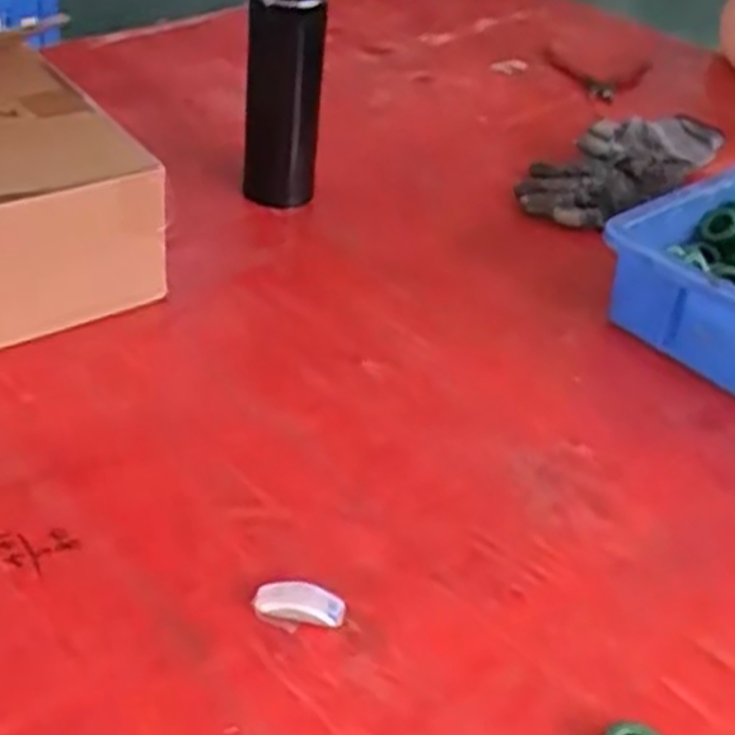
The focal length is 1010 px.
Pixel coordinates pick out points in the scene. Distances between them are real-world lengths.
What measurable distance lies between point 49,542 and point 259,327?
0.777 feet

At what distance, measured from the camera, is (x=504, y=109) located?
1113 millimetres

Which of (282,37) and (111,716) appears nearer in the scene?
(111,716)

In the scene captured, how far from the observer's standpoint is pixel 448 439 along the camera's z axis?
0.63 metres

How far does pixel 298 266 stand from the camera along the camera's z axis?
0.78m

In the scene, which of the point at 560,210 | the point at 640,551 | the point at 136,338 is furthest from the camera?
the point at 560,210

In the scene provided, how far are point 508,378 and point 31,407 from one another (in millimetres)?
312

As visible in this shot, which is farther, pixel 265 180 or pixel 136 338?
pixel 265 180

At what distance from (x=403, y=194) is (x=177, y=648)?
0.50 metres

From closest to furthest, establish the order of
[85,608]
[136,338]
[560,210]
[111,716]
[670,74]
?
1. [111,716]
2. [85,608]
3. [136,338]
4. [560,210]
5. [670,74]

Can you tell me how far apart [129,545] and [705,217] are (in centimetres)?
50.4

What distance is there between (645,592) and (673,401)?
173 mm

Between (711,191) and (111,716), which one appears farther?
(711,191)

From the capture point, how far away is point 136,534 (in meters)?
0.54

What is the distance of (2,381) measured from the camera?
0.64 metres

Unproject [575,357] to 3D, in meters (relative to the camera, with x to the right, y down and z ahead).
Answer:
(0.147, -0.007, 0.720)

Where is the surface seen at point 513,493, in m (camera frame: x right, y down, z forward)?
(0.086, 0.075, 0.600)

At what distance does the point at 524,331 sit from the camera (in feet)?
2.43

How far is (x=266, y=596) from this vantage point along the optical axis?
20.13 inches

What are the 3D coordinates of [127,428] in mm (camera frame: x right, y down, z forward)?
(-146, 37, 610)

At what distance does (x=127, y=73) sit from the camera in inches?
38.85

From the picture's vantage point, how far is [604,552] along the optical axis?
572mm

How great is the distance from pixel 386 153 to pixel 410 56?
270 millimetres
